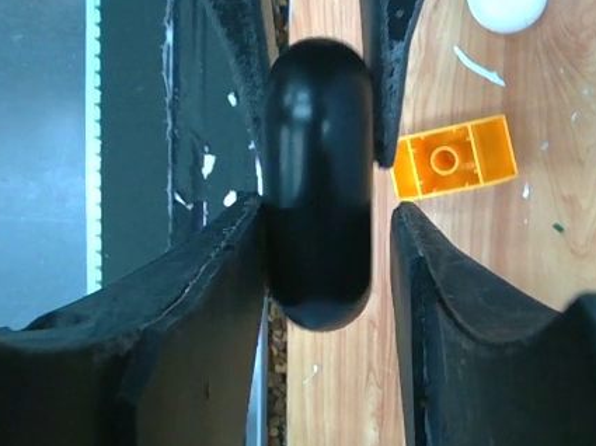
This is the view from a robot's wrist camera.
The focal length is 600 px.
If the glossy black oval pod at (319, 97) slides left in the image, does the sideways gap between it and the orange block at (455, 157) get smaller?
no
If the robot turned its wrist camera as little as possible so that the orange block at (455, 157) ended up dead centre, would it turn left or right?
right
